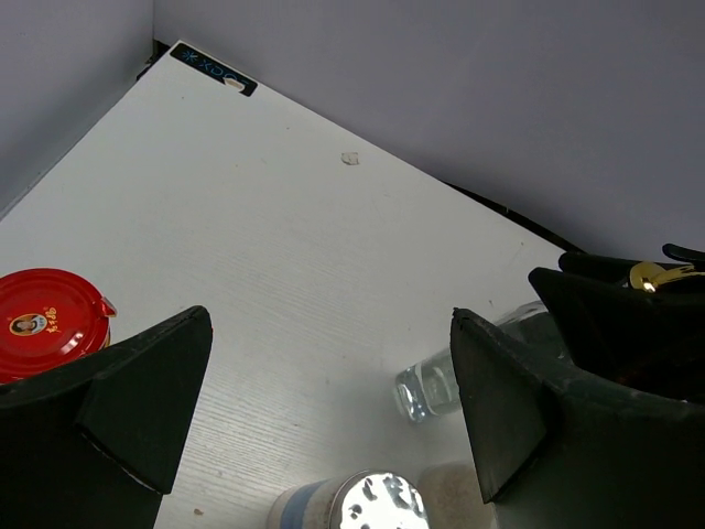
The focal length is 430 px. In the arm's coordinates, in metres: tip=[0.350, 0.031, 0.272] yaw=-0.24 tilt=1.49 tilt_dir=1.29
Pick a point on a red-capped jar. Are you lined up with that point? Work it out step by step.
Red-capped jar: at (55, 316)
Going straight down, the gripper lands at: (200, 454)
Error right in the image ≈ -0.106 m
Error up in the image ≈ 0.036 m
Image right, in the arm's axes = (cos(yaw), sin(yaw)) = (cos(-0.24), sin(-0.24)) = (0.971, -0.238)
Image up, in the arm's axes = (-sin(yaw), cos(yaw)) = (0.238, 0.971)
Move = error right × image right + error up × image up = -0.106 × (0.971, -0.238) + 0.036 × (0.238, 0.971) = (-0.094, 0.060) m
New position = tip + move = (0.350, 0.031) + (-0.094, 0.060) = (0.256, 0.091) m
Distance to move = √((-0.094)² + 0.060²) = 0.112 m
Lined up (within 0.02 m)? 0.112 ≥ 0.02, so no
